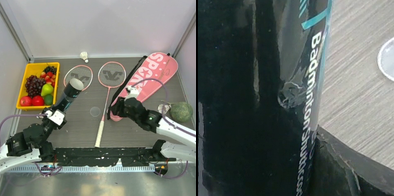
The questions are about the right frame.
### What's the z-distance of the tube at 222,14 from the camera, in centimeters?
7.2 cm.

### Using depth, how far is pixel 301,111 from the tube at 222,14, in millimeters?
39 mm.

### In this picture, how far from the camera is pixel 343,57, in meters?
0.429 m.

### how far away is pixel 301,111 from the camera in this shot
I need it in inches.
3.8 in.

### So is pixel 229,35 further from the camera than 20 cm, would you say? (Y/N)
N.

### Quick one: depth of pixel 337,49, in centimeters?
43.7 cm.

